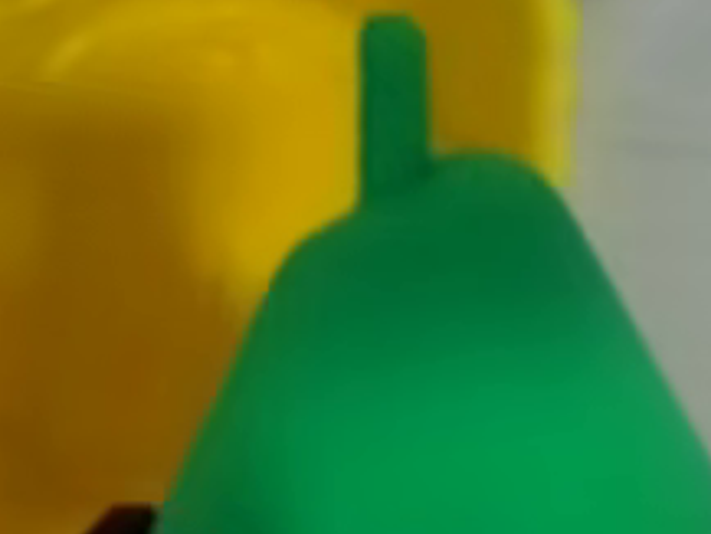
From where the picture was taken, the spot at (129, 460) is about 385 millimetres away.
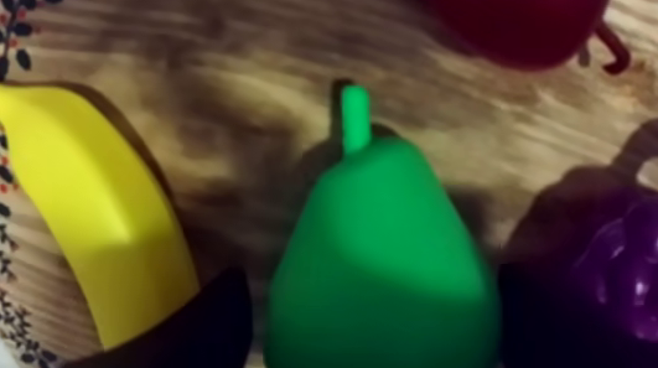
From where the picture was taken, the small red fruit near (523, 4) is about 101 millimetres away.
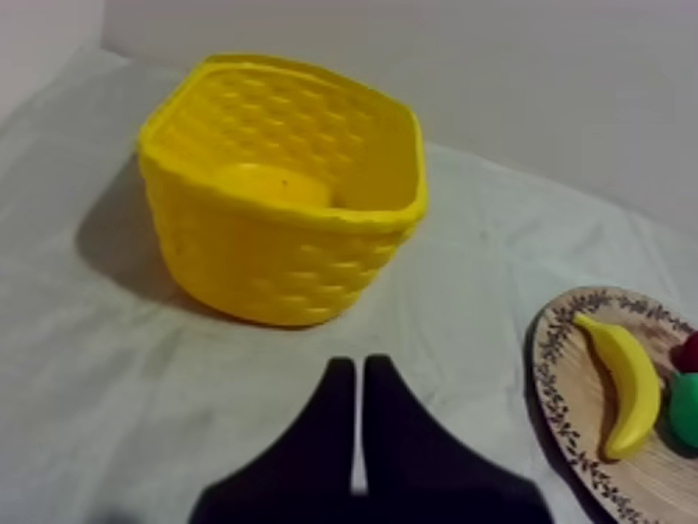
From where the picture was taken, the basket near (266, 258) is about 321 millimetres away.
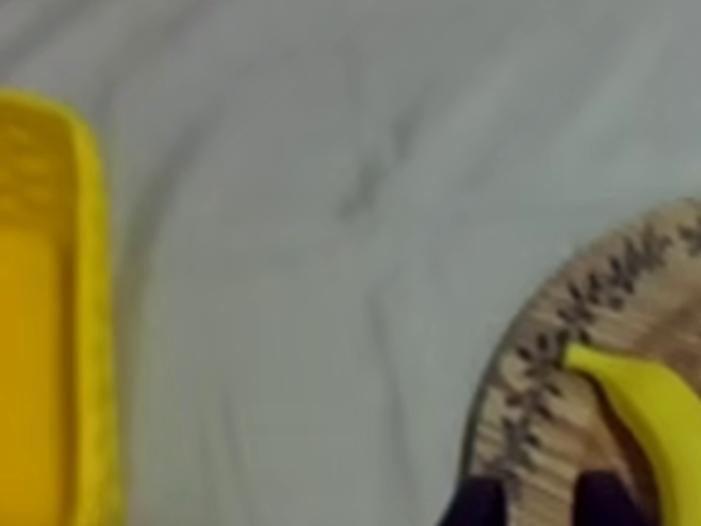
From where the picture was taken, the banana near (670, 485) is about 385 millimetres away.
